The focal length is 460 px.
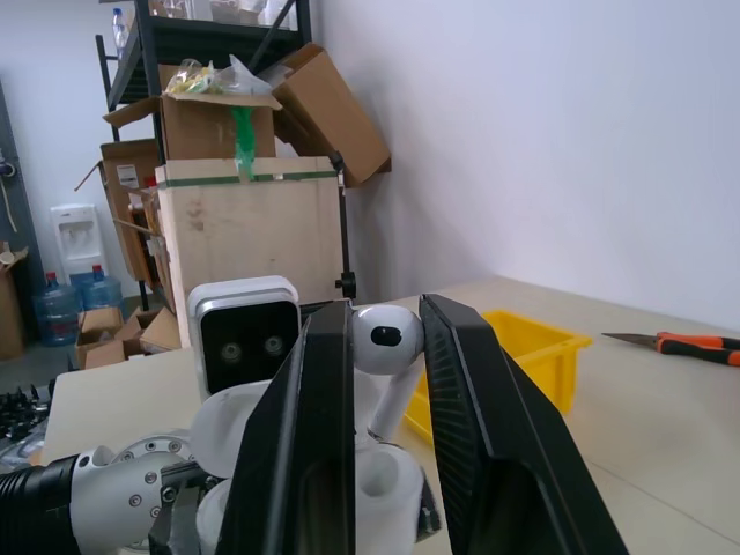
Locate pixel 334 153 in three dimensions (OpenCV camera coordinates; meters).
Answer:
(-0.067, -0.298, 1.098)

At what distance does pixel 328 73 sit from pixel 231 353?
41.42 inches

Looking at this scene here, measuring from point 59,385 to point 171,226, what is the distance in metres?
0.480

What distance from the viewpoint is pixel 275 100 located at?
0.993 meters

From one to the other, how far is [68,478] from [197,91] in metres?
0.903

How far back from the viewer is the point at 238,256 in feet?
3.426

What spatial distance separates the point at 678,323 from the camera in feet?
2.174

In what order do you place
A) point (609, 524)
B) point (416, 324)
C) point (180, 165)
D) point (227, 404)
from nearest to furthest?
point (609, 524) → point (416, 324) → point (227, 404) → point (180, 165)

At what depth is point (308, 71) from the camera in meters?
1.064

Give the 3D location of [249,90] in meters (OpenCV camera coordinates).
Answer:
(-0.251, -0.411, 1.002)

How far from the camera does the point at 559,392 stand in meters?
0.425

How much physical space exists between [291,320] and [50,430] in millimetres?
424

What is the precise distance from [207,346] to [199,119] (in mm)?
915

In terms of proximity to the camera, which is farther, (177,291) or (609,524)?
(177,291)

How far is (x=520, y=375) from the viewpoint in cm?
7.1

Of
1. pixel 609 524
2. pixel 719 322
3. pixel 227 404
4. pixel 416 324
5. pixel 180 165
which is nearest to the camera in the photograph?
pixel 609 524

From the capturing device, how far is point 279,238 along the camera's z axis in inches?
42.59

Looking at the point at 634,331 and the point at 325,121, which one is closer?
the point at 634,331

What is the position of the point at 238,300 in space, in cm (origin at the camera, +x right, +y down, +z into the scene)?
(-5.0, 0.9, 18.3)

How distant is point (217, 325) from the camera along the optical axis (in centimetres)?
18.0

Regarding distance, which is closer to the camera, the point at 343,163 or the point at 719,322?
the point at 719,322

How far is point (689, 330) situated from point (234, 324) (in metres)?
0.678

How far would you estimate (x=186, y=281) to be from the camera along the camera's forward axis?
1.003 meters
